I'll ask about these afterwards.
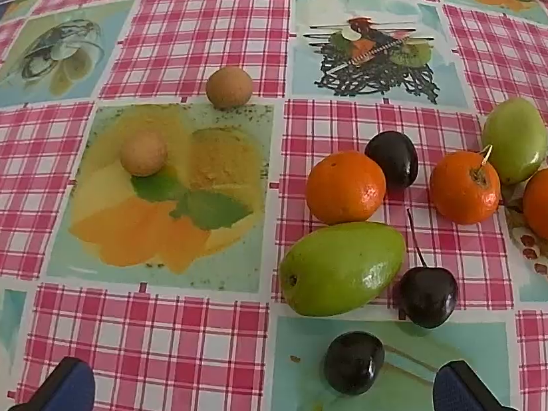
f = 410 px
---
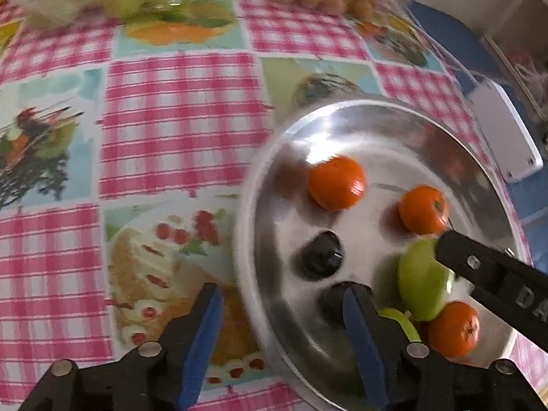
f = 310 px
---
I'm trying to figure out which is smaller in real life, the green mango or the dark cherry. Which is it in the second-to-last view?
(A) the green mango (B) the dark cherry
(B)
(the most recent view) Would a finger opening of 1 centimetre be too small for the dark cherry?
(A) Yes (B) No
(A)
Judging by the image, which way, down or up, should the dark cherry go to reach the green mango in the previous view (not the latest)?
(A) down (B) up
(B)
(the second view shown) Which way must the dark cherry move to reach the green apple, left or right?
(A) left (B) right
(B)
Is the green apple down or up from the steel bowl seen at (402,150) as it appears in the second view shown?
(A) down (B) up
(A)
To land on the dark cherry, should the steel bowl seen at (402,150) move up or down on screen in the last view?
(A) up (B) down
(B)
